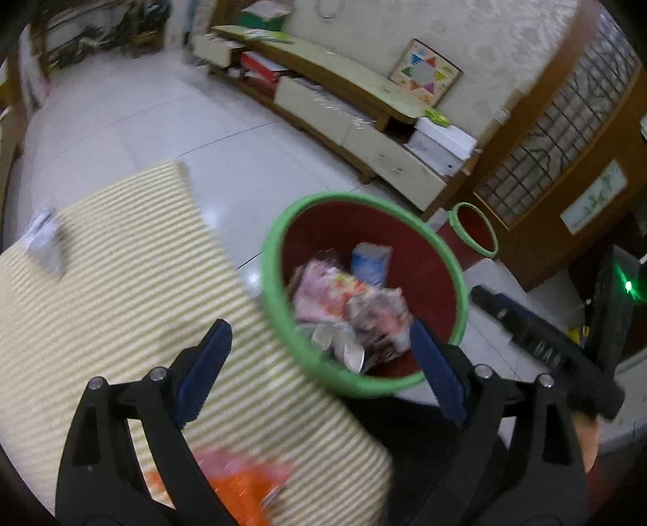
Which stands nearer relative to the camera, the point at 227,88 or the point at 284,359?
the point at 284,359

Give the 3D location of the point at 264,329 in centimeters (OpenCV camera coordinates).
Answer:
(-5.3, 6.9, 21.6)

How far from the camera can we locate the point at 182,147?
0.912 metres

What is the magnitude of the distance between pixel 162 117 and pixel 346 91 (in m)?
0.971

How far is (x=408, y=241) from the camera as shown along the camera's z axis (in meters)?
0.346

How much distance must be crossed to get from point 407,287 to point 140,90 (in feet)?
6.480

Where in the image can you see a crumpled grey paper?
[45,239]

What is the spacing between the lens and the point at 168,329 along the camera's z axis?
18.5 cm

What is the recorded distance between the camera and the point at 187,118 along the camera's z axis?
1029 mm

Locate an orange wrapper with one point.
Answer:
[239, 490]

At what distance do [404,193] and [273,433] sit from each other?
1.018 m

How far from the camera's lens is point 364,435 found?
188 mm

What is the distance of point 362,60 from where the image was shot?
3.550 feet

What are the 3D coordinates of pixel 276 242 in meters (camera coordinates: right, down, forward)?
(-0.042, -0.010, 0.228)

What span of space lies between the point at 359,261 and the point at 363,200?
0.306ft

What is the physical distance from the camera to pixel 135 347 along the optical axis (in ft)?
0.536

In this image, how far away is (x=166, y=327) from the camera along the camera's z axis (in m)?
0.185

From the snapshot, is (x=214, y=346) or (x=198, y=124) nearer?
(x=214, y=346)

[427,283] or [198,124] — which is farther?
[198,124]
